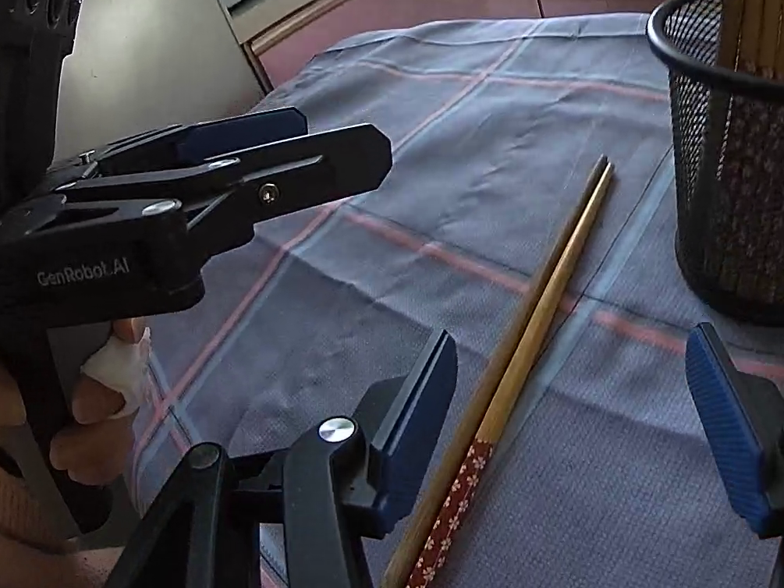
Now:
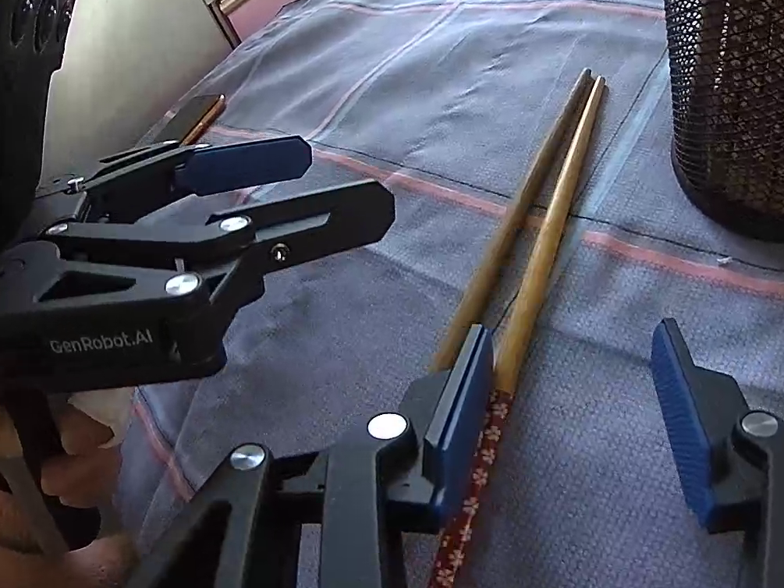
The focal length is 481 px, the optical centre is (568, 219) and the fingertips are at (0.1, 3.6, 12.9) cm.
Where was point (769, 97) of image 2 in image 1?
[760, 202]
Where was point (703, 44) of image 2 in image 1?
[704, 156]
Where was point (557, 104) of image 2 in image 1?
[575, 190]
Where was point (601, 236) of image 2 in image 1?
[609, 316]
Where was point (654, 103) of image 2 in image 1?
[662, 192]
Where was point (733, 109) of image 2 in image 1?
[728, 211]
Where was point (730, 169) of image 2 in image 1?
[724, 262]
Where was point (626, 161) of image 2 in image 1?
[635, 247]
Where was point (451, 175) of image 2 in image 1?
[478, 250]
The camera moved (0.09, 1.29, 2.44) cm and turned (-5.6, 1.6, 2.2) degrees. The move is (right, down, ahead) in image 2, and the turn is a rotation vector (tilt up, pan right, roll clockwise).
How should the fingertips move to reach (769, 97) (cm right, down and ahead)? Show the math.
Match in image 1: (760, 202)
Lens distortion: too large to triangulate
Depth by eye ≈ 11.0 cm
Right of the camera ≈ 5.0 cm
Down from the camera ≈ -3.1 cm
From the fingertips = (right, down, depth) − fingertips = (5.0, -3.1, 11.0) − (0.1, 3.6, 12.9) = (4.9, -6.7, -1.9) cm
Between the fingers? no
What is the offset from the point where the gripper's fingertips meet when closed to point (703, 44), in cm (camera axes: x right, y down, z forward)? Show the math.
Match in image 1: (704, 156)
Lens distortion: too large to triangulate
Depth by eye ≈ 11.4 cm
Right of the camera ≈ 3.5 cm
Down from the camera ≈ -4.5 cm
From the fingertips = (right, down, depth) − fingertips = (3.5, -4.5, 11.4) − (0.1, 3.6, 12.9) = (3.4, -8.1, -1.5) cm
Between the fingers? no
